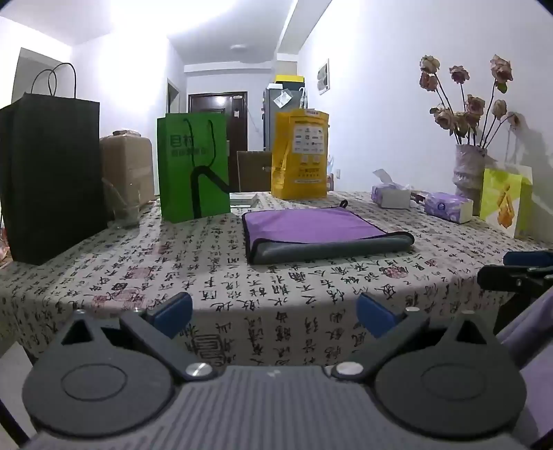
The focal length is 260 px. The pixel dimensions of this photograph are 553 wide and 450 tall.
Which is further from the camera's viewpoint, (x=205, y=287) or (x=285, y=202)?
(x=285, y=202)

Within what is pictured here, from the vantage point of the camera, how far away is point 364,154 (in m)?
1.740

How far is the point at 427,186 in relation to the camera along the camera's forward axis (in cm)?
109.9

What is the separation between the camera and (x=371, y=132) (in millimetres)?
1606

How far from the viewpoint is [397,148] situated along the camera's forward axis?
1.318 meters

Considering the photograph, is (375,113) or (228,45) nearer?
(375,113)

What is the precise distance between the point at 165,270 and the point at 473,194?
0.909 meters

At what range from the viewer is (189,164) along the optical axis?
0.596 m

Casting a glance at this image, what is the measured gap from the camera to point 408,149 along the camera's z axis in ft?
3.973

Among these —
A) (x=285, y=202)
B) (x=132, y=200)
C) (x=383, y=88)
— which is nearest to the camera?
(x=132, y=200)

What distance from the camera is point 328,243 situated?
41.0cm

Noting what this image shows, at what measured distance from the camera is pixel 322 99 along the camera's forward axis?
2533mm

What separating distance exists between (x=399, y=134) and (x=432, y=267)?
3.934ft

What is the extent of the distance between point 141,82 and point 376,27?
262.9 cm

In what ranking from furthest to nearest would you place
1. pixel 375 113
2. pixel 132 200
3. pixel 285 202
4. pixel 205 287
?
pixel 375 113 > pixel 285 202 > pixel 132 200 > pixel 205 287

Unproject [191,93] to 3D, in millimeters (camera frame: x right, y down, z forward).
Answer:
(-1646, -2719, 4407)

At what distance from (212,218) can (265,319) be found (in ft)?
1.352

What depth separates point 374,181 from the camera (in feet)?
5.354

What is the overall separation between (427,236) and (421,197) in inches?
16.43

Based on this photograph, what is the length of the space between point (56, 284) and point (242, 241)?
1.125 ft

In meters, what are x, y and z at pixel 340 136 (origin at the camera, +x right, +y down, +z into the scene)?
(0.591, -0.843, 2.162)

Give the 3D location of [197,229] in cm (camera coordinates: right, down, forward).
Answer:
(-16.9, -0.3, 55.1)

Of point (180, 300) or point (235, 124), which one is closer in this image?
point (180, 300)
